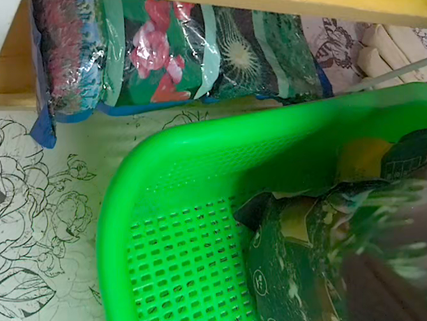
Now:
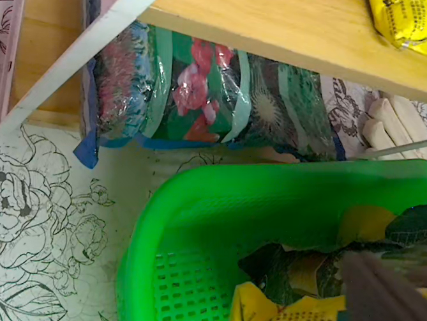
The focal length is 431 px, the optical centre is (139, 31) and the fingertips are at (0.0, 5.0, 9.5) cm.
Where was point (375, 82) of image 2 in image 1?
[334, 12]
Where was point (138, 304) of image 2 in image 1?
[111, 280]
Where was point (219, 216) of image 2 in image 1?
[204, 173]
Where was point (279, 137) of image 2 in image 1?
[255, 83]
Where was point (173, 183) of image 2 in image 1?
[141, 149]
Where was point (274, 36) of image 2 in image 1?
out of view
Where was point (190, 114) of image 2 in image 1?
[153, 75]
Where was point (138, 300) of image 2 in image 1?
[111, 276]
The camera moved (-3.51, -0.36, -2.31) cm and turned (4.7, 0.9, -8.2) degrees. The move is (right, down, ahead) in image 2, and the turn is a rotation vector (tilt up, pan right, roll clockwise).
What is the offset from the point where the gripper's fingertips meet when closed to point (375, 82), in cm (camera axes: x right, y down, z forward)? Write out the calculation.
In image 1: (334, 12)
Lens distortion: small
With the camera's turn undone = (334, 12) rotated by (-4.7, -0.9, 8.2) degrees = (325, 75)
Shift in x = 325 - 375 = -50 px
Pixels from centre = 325 - 139 = 186 px
Depth = (focal length * move right - pixels from centre * move ahead) / shift = (431 * (-3.51) - 186 * (-2.31)) / (-50) = (-1512.81 - (-429.66)) / (-50) = -1083.15 / (-50) = 21.7 cm
Right of the camera ≈ 12.0 cm
Down from the camera ≈ 2.4 cm
From the fingertips = (right, down, depth) - fingertips = (12.0, 2.4, 21.7) - (0.0, 5.0, 9.5) = (12.0, -2.6, 12.2) cm
Would closing now pinch that exact spot? no
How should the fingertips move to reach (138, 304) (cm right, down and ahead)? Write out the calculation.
In image 1: (111, 280)
Lens distortion: small
With the camera's turn undone = (111, 280) rotated by (-4.7, -0.9, 8.2) degrees = (63, 322)
Shift in x = 63 - 138 = -75 px
Pixels from centre = 63 - 139 = -76 px
Depth = (focal length * move right - pixels from centre * move ahead) / shift = (431 * (-3.51) - (-76) * (-2.31)) / (-75) = (-1512.81 - 175.56) / (-75) = -1688.37 / (-75) = 22.5 cm
Right of the camera ≈ -0.1 cm
Down from the camera ≈ 13.4 cm
From the fingertips = (right, down, depth) - fingertips = (-0.1, 13.4, 22.5) - (0.0, 5.0, 9.5) = (-0.1, 8.4, 13.0) cm
Would closing now pinch that exact spot? no
